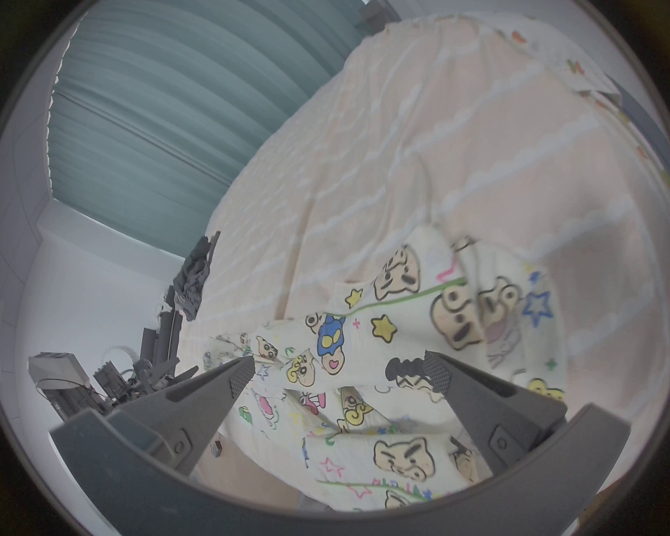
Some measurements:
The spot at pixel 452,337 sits nine centimetres from the camera.
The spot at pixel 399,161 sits eighteen centimetres from the camera.
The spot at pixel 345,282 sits twenty-one centimetres from the camera.
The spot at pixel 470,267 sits nine centimetres from the camera.
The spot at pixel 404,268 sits twelve centimetres from the camera.
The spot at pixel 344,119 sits thirty-two centimetres from the camera.
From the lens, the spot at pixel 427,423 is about eleven centimetres away.
